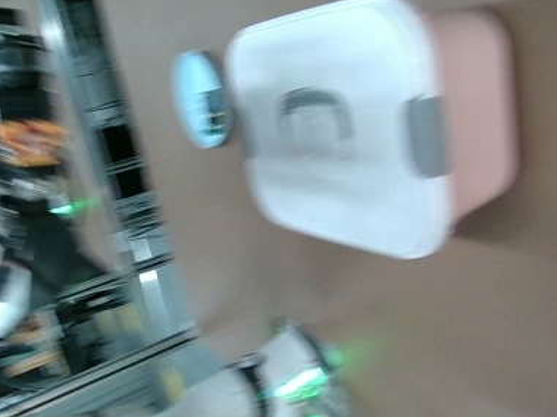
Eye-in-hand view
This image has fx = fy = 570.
Looking at this photo, what's the depth of the point at (375, 247)? Tell me briefly.
57.4 cm, roughly.

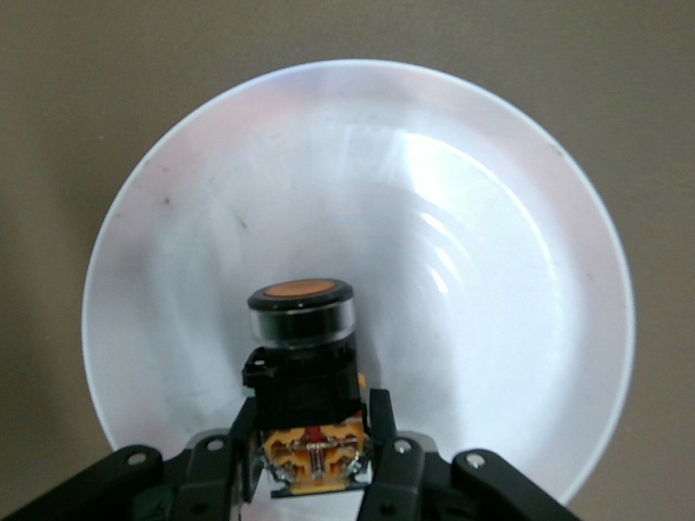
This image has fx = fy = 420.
Looking at this photo, what's the depth of the point at (330, 125)? Tell me briefly.
13.9 cm, roughly.

